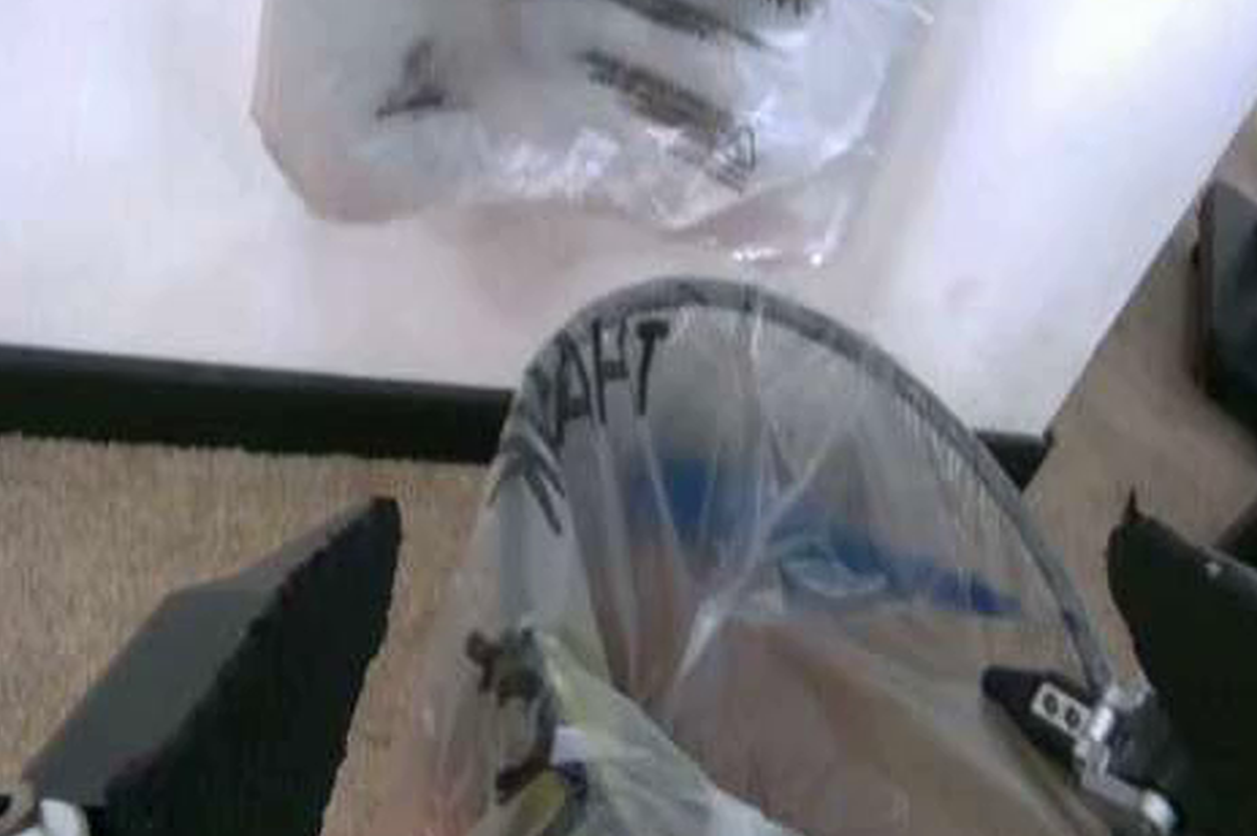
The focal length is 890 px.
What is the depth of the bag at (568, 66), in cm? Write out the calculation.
Real span ≈ 31.0 cm
Edges: (259, 66), (905, 66)
Apparent span = 905 − 259 = 646 px
Distance = focal length × real span ÷ apparent span = 890 × 31.0 ÷ 646 = 42.7 cm
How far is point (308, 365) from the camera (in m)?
0.55
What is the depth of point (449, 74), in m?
0.41
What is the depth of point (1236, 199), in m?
1.33
